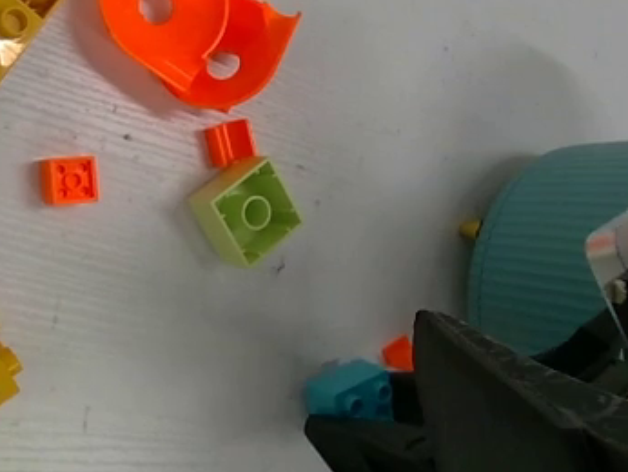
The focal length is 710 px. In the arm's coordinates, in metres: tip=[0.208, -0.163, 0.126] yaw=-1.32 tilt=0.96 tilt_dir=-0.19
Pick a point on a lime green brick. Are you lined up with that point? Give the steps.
Lime green brick: pixel (245, 213)
Going straight down, the gripper lands at: (33, 280)
Error right in the picture ≈ 0.079 m
Error up in the picture ≈ 0.023 m
Picture right, in the arm's axes = (cos(yaw), sin(yaw)) = (cos(-1.32), sin(-1.32)) = (0.248, -0.969)
Picture up, in the arm's axes = (-sin(yaw), cos(yaw)) = (0.969, 0.248)
Move = error right × picture right + error up × picture up = 0.079 × (0.248, -0.969) + 0.023 × (0.969, 0.248) = (0.042, -0.071) m
Goal = tip + move = (0.208, -0.163) + (0.042, -0.071) = (0.250, -0.234) m
Distance to move = √(0.042² + (-0.071)²) = 0.082 m
Lined up (within 0.02 m)? 0.082 ≥ 0.02, so no
